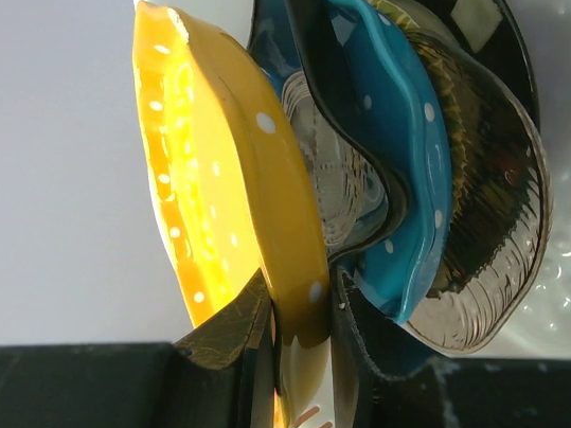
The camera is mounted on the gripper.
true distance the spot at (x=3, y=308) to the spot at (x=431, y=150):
19.1in
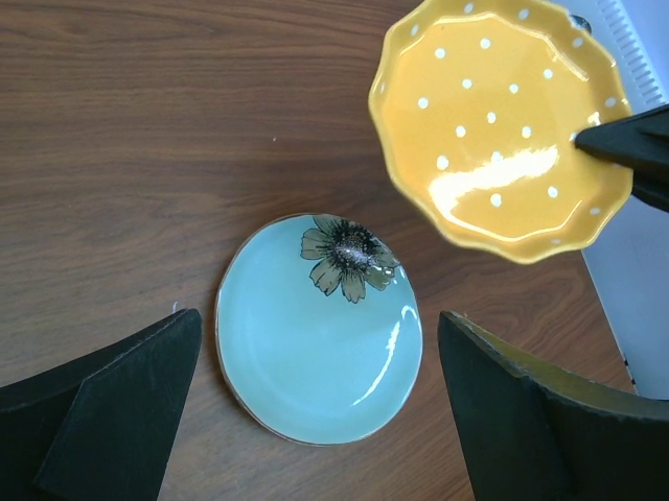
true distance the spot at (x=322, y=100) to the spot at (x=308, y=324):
9.5in
